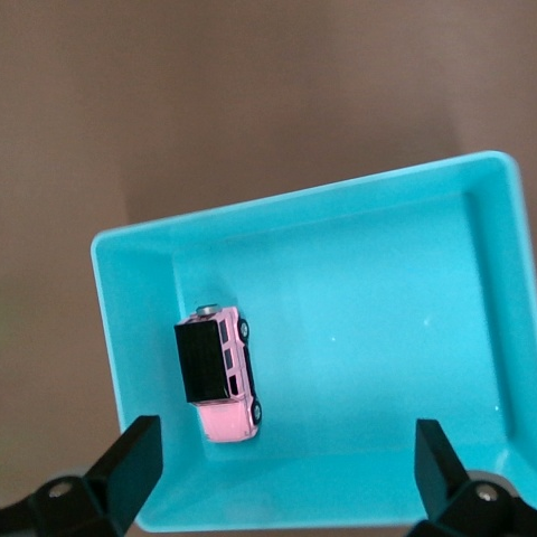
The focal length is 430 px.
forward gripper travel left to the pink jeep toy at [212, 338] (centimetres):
21.1
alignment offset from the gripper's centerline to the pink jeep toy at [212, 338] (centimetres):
left 8.1; down 2.4
